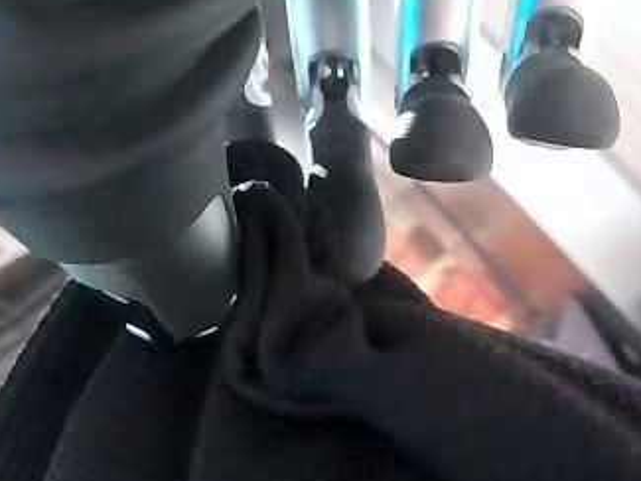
> Where along the depth axis is pixel (20, 412), counting from the camera? Answer in a sentence.
It's roughly 0.097 metres from the lens.
> what depth is pixel (20, 28) at
Tell me briefly.
Maybe 0.053 metres.
> Tell me: pixel (212, 286) or pixel (152, 44), which is nearer the camera? Answer in a sentence.
Pixel (152, 44) is closer to the camera.
